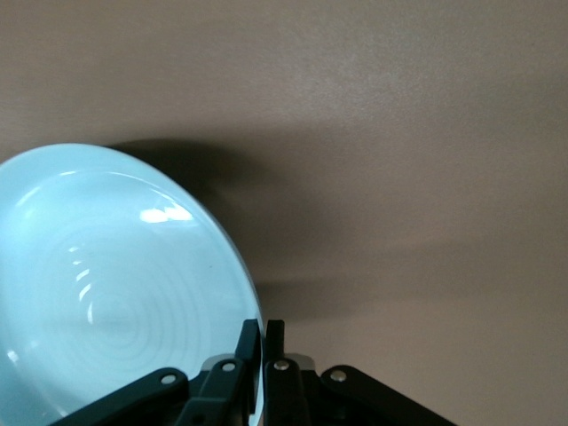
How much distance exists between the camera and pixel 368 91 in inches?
6.80

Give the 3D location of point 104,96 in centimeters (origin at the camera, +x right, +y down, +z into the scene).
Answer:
(-9.1, -5.9, 17.1)

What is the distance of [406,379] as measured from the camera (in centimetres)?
21.8

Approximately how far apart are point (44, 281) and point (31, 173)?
5.9 centimetres

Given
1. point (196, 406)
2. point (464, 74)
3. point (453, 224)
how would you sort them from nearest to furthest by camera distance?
1. point (196, 406)
2. point (464, 74)
3. point (453, 224)

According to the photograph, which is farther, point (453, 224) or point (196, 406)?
point (453, 224)

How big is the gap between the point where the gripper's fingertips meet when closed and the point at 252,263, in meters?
0.046

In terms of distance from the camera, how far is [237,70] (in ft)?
0.554

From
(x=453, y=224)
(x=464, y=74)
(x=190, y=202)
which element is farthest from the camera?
(x=453, y=224)

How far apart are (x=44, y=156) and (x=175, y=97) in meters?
0.065

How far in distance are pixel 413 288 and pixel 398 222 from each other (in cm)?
4.3

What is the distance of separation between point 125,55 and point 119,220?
3.17 inches

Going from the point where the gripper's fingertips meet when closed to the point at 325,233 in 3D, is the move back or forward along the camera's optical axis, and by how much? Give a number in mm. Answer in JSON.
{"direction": "forward", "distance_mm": 28}

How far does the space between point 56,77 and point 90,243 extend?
84 mm

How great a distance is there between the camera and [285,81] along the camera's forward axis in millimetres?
171

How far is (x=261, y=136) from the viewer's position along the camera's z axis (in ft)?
0.583

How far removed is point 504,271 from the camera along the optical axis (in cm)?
20.0

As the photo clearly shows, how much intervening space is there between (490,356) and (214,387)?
190mm

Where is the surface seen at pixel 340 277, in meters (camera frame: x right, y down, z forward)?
(0.031, 0.036, 0.199)

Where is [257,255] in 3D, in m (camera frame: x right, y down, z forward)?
(-0.016, 0.023, 0.195)

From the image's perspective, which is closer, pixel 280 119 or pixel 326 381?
pixel 326 381

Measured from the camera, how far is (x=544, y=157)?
18.3cm

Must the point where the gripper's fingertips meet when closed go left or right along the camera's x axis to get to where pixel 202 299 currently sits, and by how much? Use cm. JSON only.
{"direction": "left", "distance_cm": 3.0}

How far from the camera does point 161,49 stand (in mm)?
166

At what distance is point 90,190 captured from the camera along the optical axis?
0.535ft

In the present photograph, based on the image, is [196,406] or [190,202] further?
[190,202]

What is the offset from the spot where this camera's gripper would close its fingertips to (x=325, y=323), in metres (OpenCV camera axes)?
(0.034, 0.006, 0.042)
